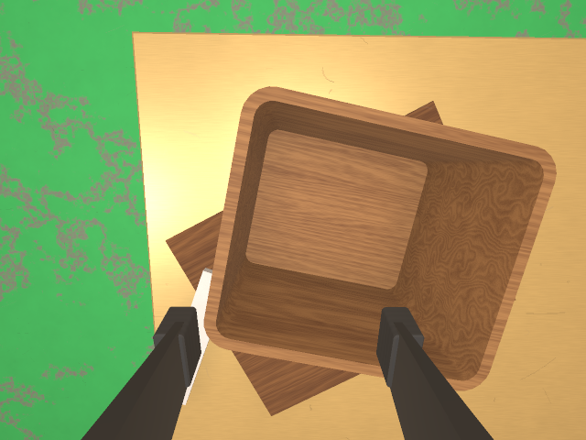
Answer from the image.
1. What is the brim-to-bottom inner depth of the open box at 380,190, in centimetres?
Approximately 13.0 cm.
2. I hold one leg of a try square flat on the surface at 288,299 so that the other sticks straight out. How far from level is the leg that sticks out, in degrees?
Approximately 0 degrees.
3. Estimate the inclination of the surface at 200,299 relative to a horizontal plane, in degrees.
Approximately 0 degrees.
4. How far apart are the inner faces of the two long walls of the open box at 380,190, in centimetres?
Approximately 12.0 cm.
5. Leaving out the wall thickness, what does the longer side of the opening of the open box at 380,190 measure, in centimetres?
Approximately 14.2 cm.
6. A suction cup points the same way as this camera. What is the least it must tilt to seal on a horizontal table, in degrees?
Approximately 10 degrees.
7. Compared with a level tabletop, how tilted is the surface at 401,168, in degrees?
Approximately 0 degrees.
